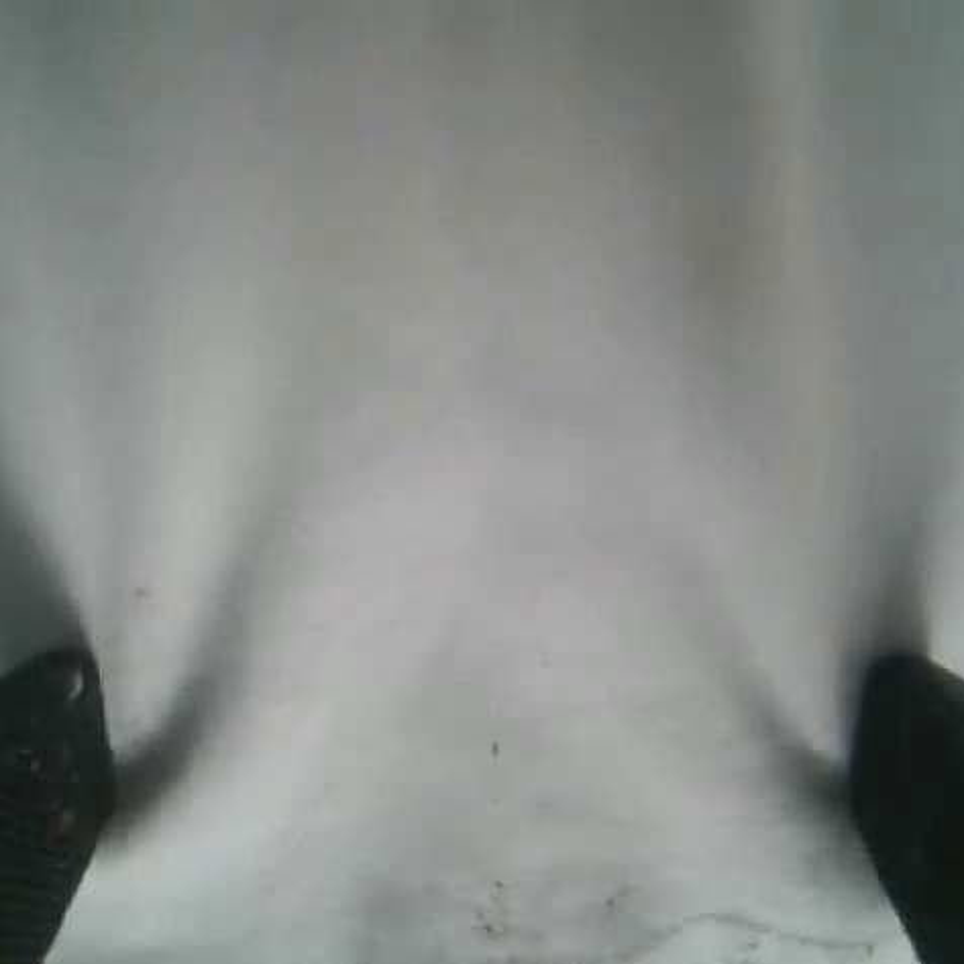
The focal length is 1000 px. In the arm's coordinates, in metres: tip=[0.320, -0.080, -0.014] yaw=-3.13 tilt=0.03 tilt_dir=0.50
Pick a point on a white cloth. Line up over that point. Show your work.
White cloth: pixel (475, 396)
Going straight down, the gripper lands at: (479, 719)
Offset right in the image ~ -0.002 m
Offset up in the image ~ 0.040 m
Image right, in the arm's axes = (cos(yaw), sin(yaw)) = (cos(-3.13), sin(-3.13)) = (-1.000, -0.012)
Image up, in the arm's axes = (-sin(yaw), cos(yaw)) = (0.012, -1.000)
Move = offset right * image right + offset up * image up = -0.002 * (-1.000, -0.012) + 0.040 * (0.012, -1.000) = (0.002, -0.040) m
New position = tip + move = (0.320, -0.080) + (0.002, -0.040) = (0.322, -0.120) m
Distance to move = sqrt(0.002**2 + (-0.040)**2) = 0.040 m
Lined up already (within 0.02 m)? 0.040 >= 0.02, so no
